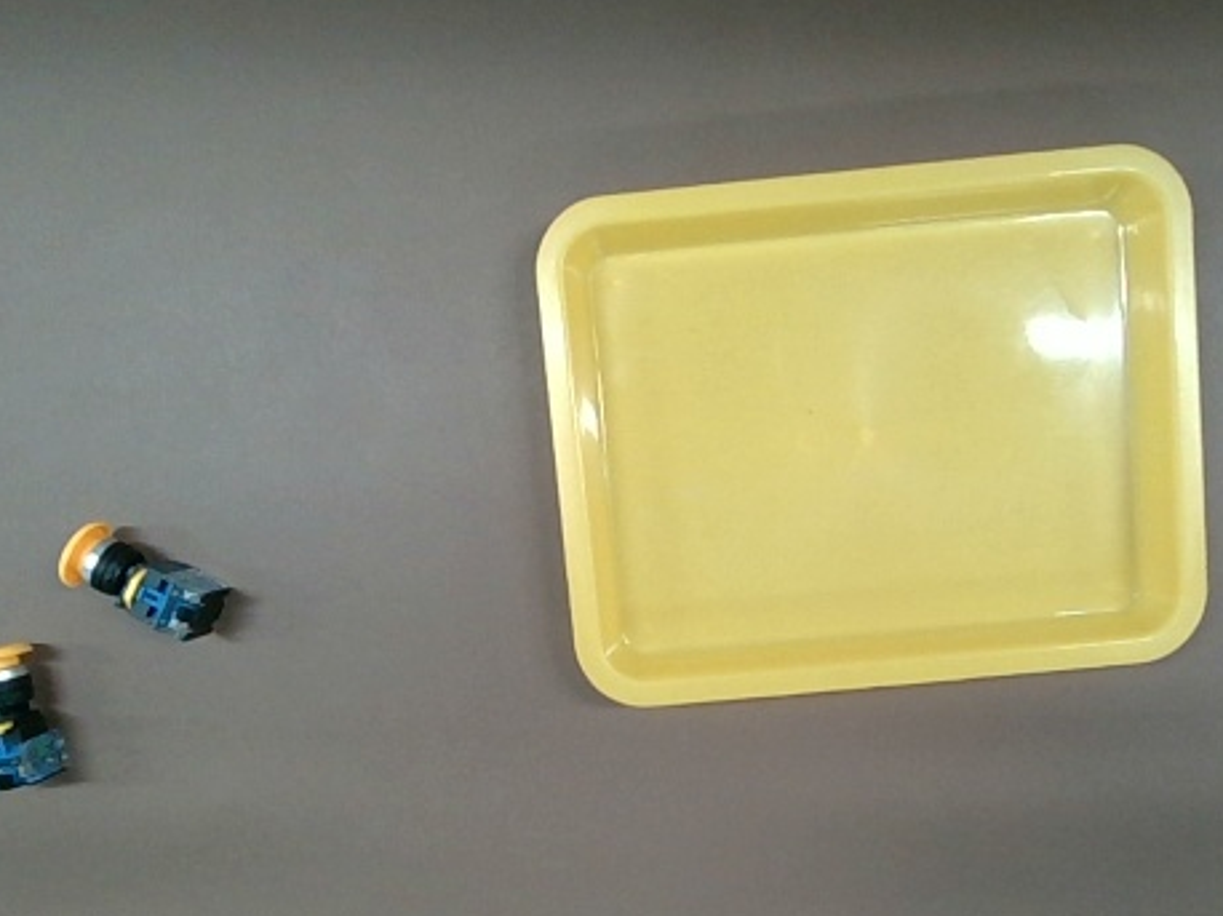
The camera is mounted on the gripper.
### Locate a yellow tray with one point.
(874, 420)

